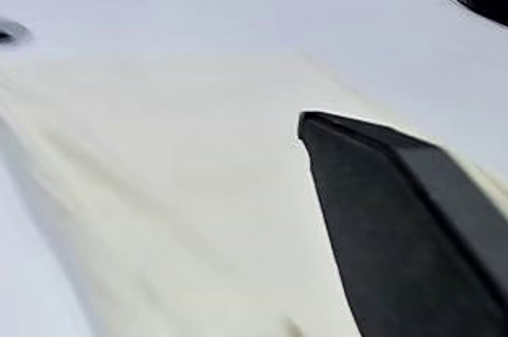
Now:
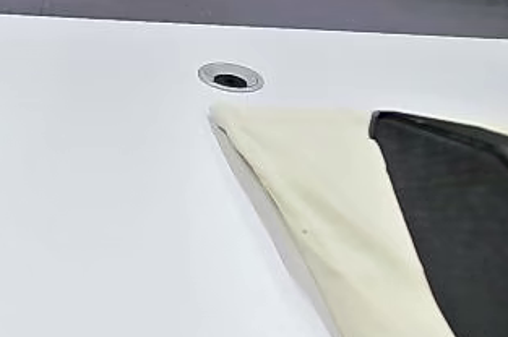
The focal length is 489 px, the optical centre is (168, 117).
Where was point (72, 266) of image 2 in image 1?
out of view
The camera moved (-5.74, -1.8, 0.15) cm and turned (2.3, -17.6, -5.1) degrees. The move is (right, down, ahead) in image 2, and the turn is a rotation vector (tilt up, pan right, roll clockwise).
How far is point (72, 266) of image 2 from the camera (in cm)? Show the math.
Match in image 1: out of view, so can't triangulate
Estimated depth ≈ 25.0 cm
